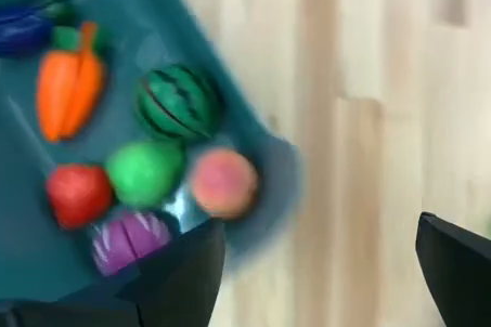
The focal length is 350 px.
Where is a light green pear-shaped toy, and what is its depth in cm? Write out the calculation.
Pixel: (144, 167)
Edges: (111, 182), (185, 164)
Span in pixels = sqrt((185 - 111)**2 + (182 - 164)**2) = 76 px
True span ~ 5.4 cm
Depth = focal length * true span / span in pixels = 350 * 5.4 / 76 = 24.9 cm
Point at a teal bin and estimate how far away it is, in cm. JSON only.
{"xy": [9, 257], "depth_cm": 21.0}
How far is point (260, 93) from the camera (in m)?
0.318
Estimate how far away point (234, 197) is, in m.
0.261
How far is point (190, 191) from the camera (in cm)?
28.5
